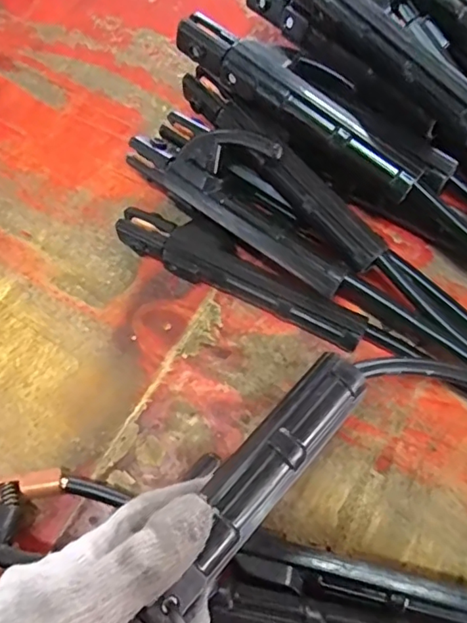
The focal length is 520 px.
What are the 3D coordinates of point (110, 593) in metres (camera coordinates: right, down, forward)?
(-0.050, 0.114, 0.211)

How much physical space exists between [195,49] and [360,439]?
0.978ft

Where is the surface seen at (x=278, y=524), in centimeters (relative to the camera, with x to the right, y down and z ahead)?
(3.0, 14.0, 34.2)

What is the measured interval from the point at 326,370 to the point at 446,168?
0.183 meters

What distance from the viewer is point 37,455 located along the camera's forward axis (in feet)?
1.189

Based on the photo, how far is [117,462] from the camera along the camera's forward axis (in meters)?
0.361

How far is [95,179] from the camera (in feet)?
1.424

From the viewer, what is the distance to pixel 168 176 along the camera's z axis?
39.5cm

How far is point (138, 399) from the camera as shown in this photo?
1.227 feet

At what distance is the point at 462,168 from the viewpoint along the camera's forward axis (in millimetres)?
363

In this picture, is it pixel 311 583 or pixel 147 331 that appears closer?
pixel 311 583

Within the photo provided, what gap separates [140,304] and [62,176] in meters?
0.135

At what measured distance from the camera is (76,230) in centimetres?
41.9

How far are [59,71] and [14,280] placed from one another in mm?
203

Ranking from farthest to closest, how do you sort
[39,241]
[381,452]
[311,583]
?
[39,241] > [381,452] > [311,583]

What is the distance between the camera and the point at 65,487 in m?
0.342

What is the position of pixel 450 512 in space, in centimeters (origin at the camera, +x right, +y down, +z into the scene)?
(14.4, 13.3, 34.3)

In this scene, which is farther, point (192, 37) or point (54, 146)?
point (54, 146)

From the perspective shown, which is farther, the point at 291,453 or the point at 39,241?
the point at 39,241

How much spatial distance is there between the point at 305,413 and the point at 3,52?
1.471 feet

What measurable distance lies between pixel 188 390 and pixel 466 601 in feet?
0.710

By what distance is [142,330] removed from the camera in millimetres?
391

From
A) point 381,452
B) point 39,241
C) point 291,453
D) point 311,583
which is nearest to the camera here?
point 291,453
